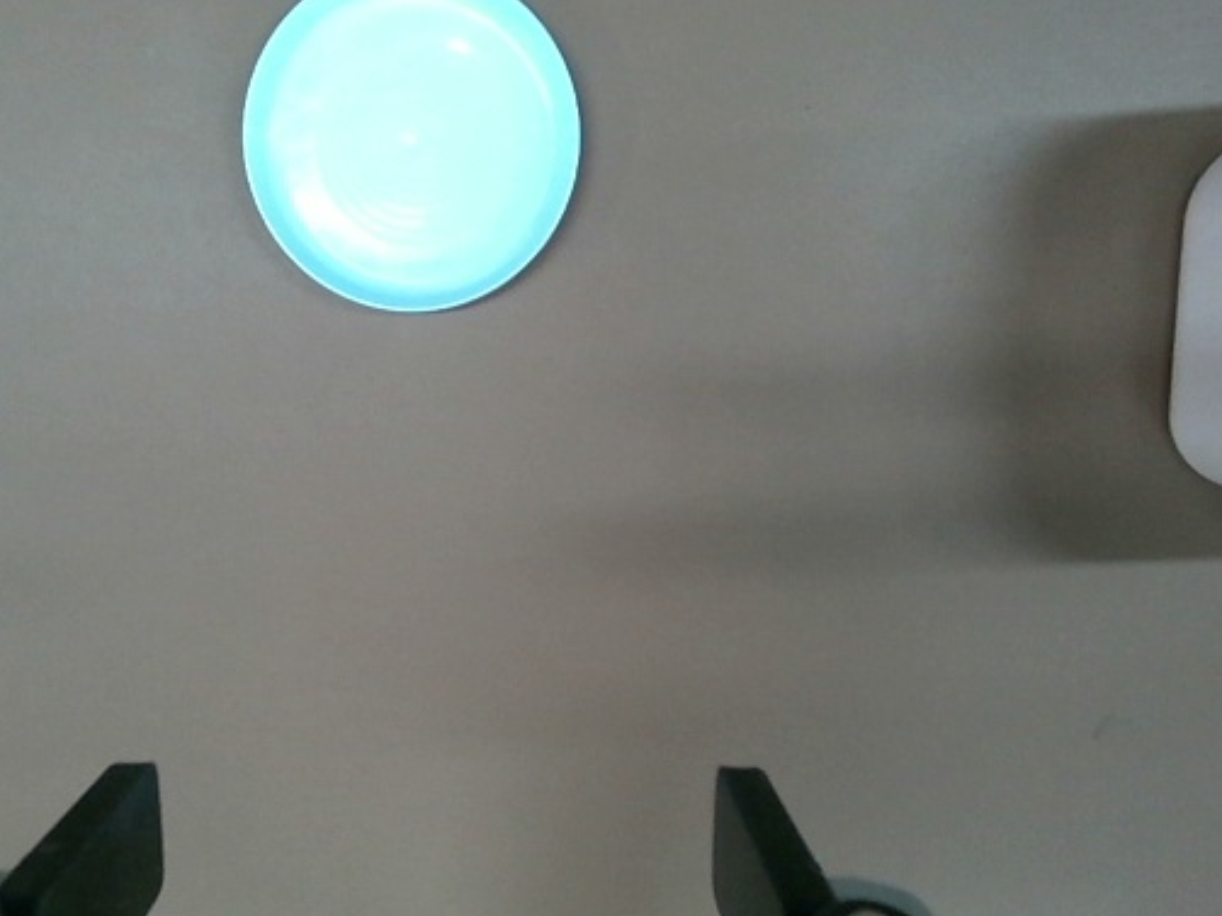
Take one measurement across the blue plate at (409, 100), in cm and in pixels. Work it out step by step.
Physical span ≈ 18.7 cm
Edges: (244, 134), (579, 134)
Span in the image = 579 - 244 = 335 px
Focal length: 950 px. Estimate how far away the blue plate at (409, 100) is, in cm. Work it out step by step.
Distance = focal length · physical span / span in the image = 950 · 18.7 / 335 = 53.0 cm
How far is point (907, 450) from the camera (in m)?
0.557
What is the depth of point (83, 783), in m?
0.613
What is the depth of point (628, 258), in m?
0.542
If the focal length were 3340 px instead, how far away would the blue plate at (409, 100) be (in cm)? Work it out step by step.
Distance = focal length · physical span / span in the image = 3340 · 18.7 / 335 = 186.4 cm
